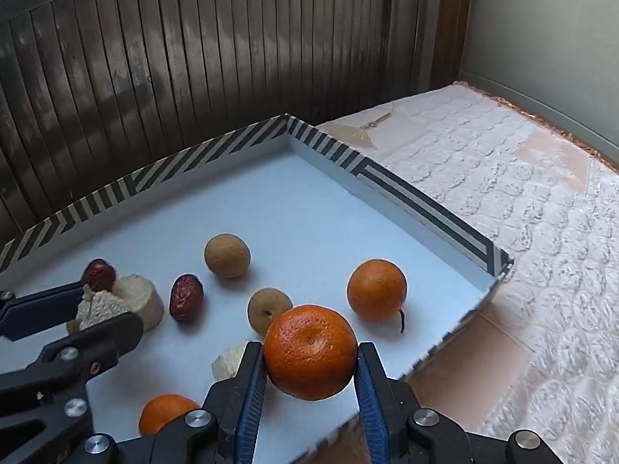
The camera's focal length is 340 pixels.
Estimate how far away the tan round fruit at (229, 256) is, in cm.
20.0
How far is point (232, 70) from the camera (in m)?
0.361
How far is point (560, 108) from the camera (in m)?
0.494
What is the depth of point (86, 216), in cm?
21.8
